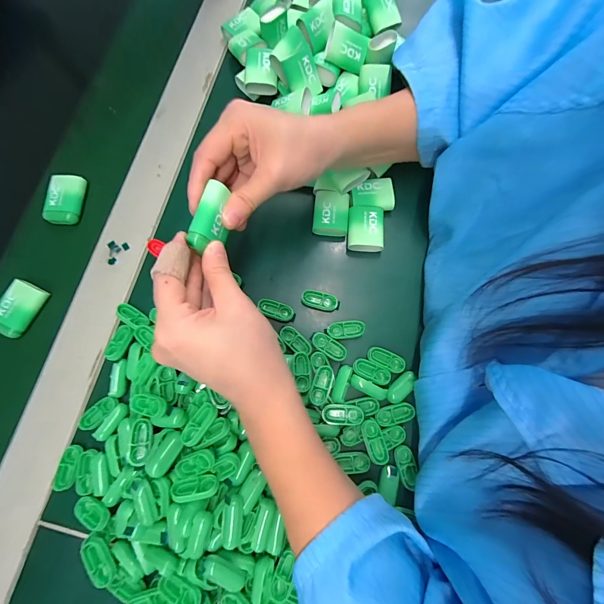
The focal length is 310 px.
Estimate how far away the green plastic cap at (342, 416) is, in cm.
26.0
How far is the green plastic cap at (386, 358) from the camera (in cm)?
27.9
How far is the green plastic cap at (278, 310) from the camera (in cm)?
29.0
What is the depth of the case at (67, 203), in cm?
31.9
